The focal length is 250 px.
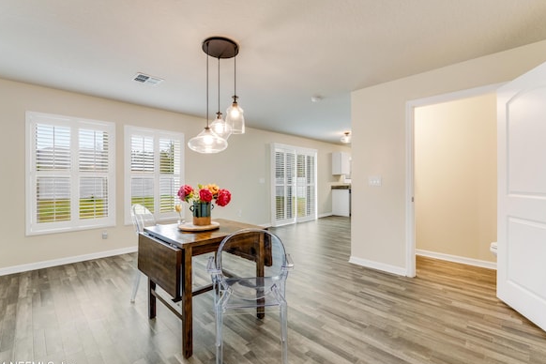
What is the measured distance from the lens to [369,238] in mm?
3277

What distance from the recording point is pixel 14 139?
3089 mm

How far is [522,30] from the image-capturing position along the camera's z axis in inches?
80.5

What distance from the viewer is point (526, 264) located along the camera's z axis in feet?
6.64

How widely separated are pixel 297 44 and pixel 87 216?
12.0ft

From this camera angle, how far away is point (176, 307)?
7.35 feet

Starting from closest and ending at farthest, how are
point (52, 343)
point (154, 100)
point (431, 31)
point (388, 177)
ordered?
point (52, 343), point (431, 31), point (388, 177), point (154, 100)

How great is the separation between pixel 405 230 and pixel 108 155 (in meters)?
4.29

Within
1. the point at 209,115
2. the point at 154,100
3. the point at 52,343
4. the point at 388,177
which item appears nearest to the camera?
the point at 52,343

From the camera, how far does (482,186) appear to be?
3.31 metres

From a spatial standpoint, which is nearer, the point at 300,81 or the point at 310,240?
the point at 300,81

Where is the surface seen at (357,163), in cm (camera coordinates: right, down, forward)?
(116, -25, 339)

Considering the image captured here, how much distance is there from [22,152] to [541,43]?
569cm

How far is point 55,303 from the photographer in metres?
2.29

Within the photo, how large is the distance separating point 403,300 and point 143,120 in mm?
4378

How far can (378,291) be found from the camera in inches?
100

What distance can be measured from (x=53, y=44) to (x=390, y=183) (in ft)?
12.3

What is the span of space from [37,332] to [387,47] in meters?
3.73

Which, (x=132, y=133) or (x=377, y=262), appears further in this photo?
(x=132, y=133)

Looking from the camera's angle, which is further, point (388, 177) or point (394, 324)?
point (388, 177)

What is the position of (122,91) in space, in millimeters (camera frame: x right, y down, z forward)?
(-2064, -1238, 3403)

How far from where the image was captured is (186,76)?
290cm

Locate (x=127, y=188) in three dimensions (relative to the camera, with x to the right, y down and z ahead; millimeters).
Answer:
(-2320, 100, 3933)
